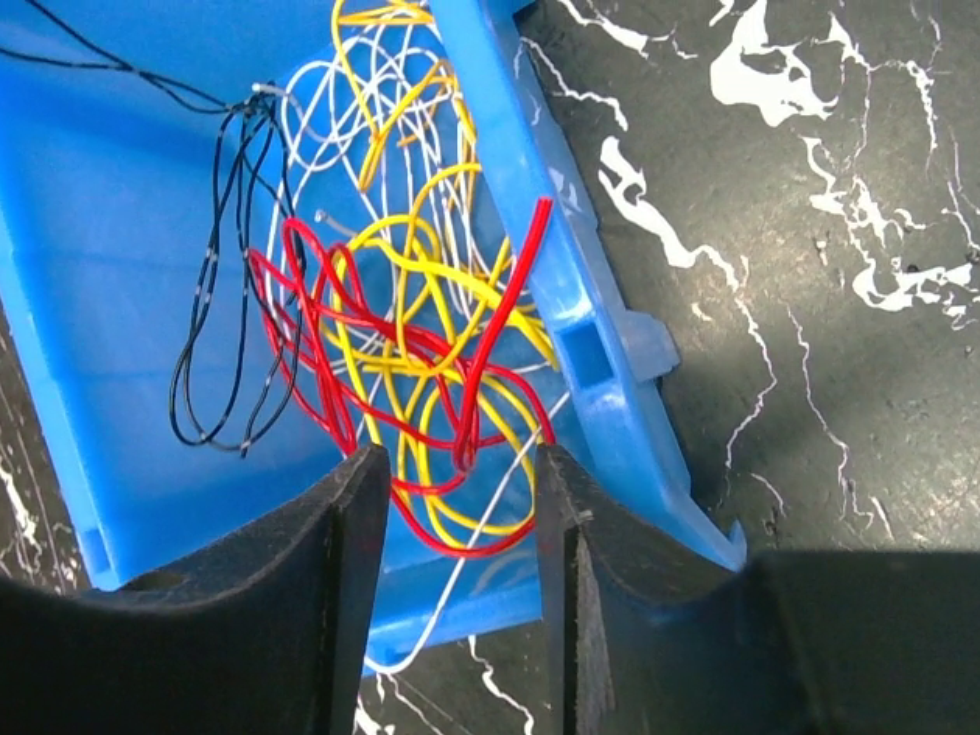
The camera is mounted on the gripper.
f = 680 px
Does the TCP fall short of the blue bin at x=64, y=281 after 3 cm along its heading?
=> yes
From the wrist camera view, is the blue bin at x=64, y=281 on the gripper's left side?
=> yes
